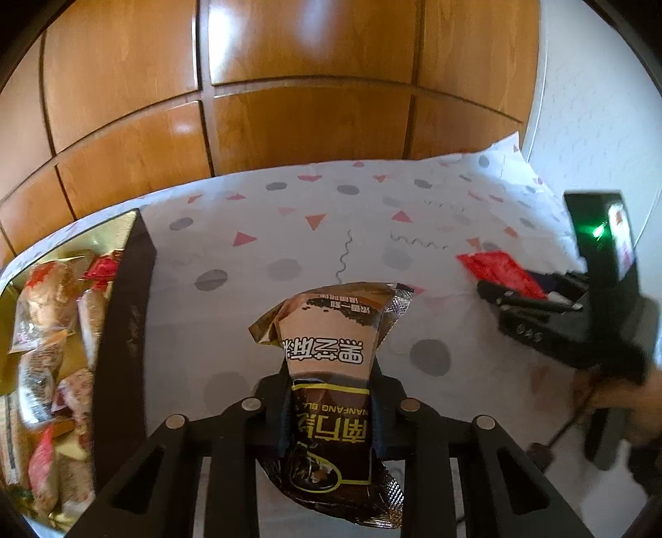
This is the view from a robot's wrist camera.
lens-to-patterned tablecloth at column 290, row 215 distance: 28 cm
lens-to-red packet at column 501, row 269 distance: 21 cm
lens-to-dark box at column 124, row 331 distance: 12 cm
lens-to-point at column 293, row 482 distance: 7 cm
